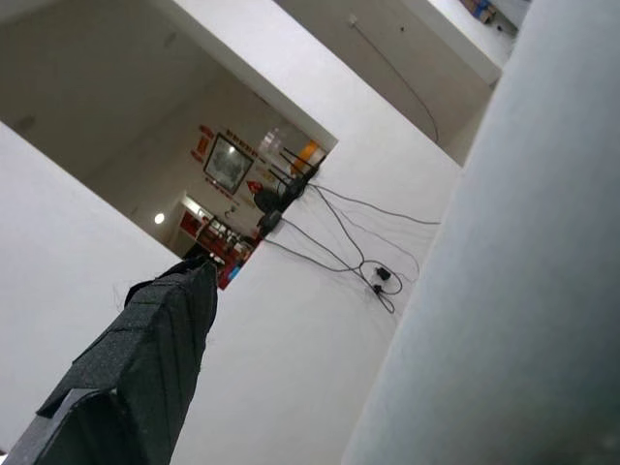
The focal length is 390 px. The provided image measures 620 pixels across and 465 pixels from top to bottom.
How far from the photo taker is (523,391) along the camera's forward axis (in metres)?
0.101

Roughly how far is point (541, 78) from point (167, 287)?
0.345 feet

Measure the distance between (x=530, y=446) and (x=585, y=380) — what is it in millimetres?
23

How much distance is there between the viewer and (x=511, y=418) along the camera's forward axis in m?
0.103

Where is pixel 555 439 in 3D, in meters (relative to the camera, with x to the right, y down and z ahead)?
(0.063, 0.053, 0.100)

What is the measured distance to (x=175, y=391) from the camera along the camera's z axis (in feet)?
0.257

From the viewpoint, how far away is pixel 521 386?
0.332ft

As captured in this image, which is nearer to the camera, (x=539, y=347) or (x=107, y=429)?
(x=107, y=429)

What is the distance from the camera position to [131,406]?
0.209ft

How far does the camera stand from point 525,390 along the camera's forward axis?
10.1 centimetres

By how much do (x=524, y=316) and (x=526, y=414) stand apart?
0.026 m

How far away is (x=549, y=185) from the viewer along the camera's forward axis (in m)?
0.097

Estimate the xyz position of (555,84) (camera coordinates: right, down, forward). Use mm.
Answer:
(61, -36, 97)

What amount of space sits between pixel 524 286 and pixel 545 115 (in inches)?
1.71

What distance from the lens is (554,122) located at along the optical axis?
0.097 meters

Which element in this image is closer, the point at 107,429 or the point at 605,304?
the point at 107,429

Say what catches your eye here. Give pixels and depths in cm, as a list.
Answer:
- leg (523,292): 10.0 cm
